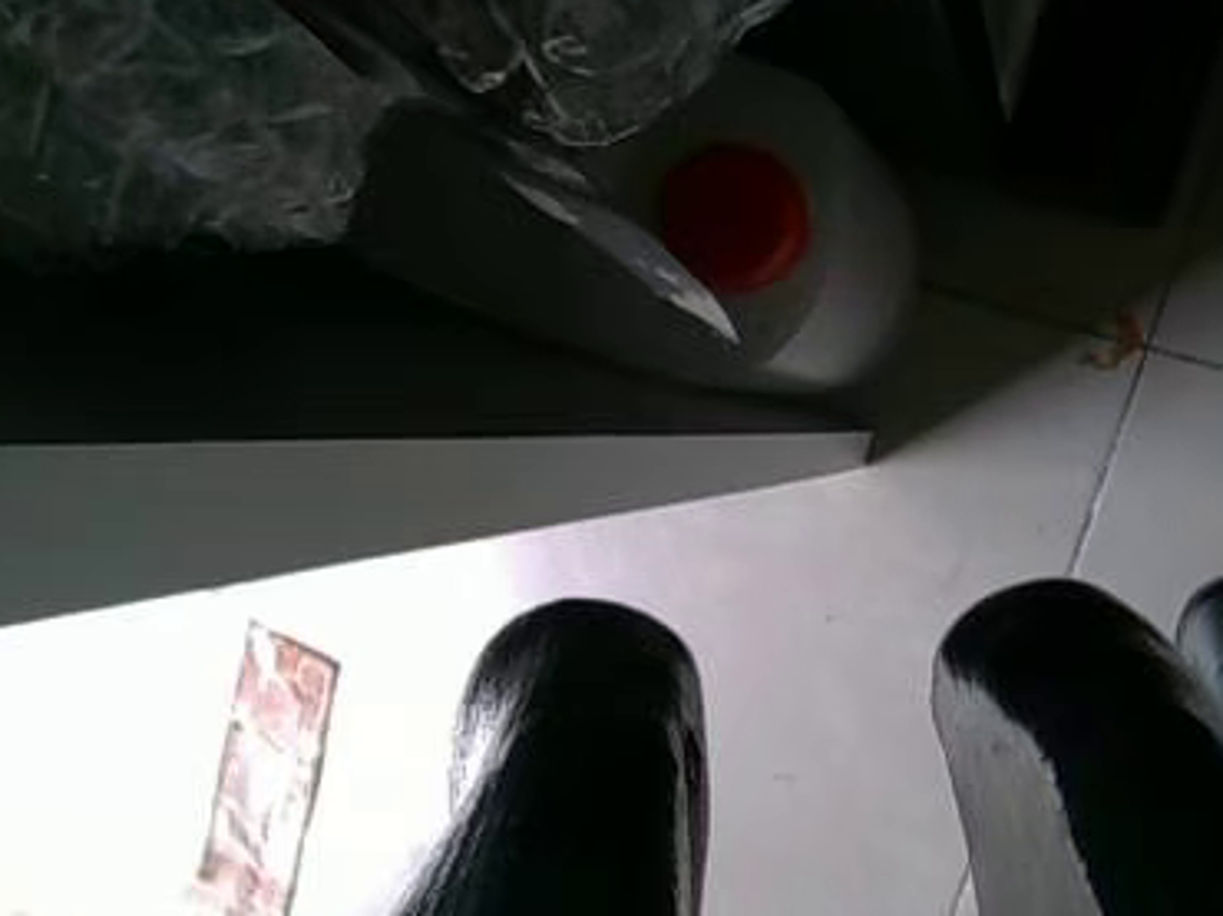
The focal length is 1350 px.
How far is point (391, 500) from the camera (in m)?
0.193
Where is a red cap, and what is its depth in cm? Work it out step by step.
Location: (722, 219)
Edges: (682, 161), (792, 271)
Span in the image = sqrt((792 - 682)**2 + (271 - 161)**2) = 156 px
Physical span ~ 4.6 cm
Depth = focal length * physical span / span in the image = 1350 * 4.6 / 156 = 39.8 cm
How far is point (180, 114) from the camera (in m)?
0.104
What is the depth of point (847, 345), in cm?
51.5
